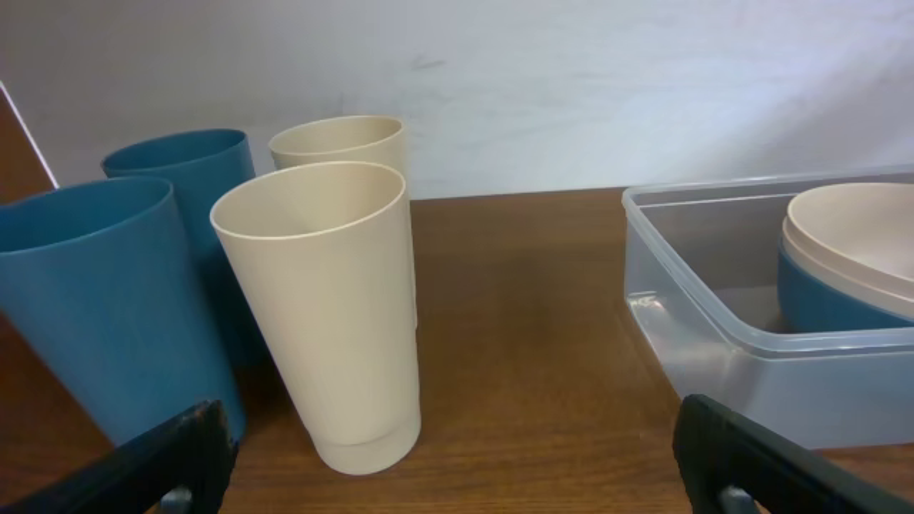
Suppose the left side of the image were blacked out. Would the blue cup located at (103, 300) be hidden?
yes
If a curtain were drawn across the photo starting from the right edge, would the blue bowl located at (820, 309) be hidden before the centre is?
yes
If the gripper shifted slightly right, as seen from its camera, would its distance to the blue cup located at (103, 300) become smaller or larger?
larger
